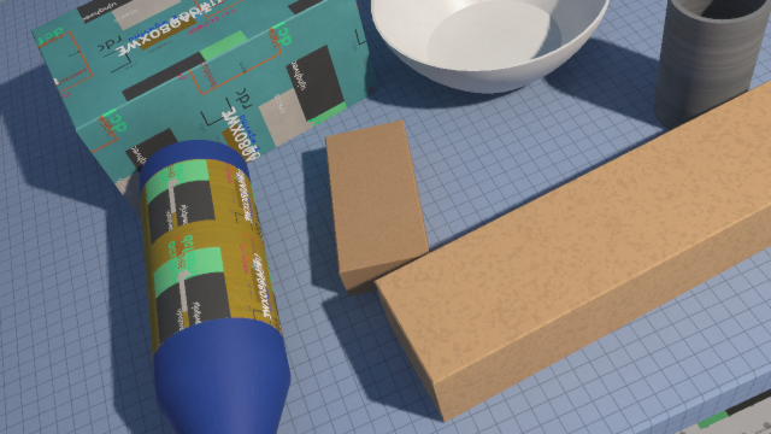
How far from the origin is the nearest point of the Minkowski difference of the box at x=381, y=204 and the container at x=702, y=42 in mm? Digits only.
142
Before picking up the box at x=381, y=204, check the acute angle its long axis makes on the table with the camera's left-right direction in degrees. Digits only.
83
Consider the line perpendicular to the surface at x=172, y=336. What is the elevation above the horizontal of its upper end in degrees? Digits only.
67
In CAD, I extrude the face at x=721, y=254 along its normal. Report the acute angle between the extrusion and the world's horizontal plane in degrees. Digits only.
0
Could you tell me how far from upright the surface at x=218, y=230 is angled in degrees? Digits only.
59
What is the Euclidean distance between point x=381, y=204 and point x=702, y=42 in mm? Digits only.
178
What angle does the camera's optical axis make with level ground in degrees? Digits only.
52
